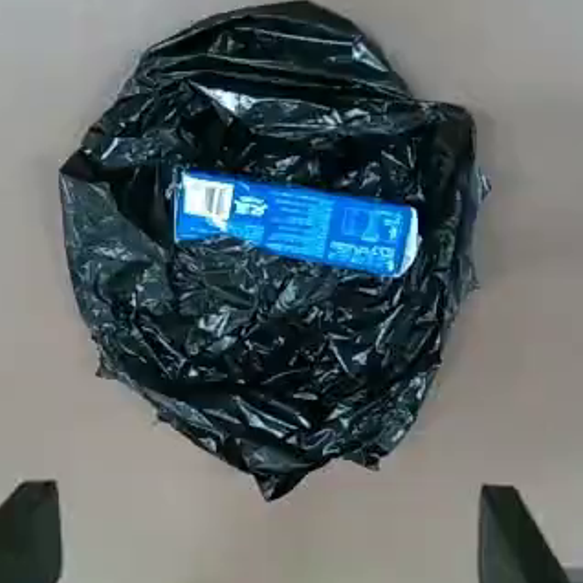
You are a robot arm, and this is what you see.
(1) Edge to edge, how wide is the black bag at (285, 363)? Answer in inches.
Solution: 12.9 inches
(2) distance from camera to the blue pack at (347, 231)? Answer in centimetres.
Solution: 53.7 centimetres
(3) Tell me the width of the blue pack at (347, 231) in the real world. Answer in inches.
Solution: 2.1 inches
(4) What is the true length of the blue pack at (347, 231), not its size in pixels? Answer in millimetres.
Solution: 184 millimetres
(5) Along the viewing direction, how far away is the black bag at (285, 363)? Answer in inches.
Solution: 24.7 inches
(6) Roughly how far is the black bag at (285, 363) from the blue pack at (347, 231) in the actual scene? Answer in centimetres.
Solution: 15.2 centimetres
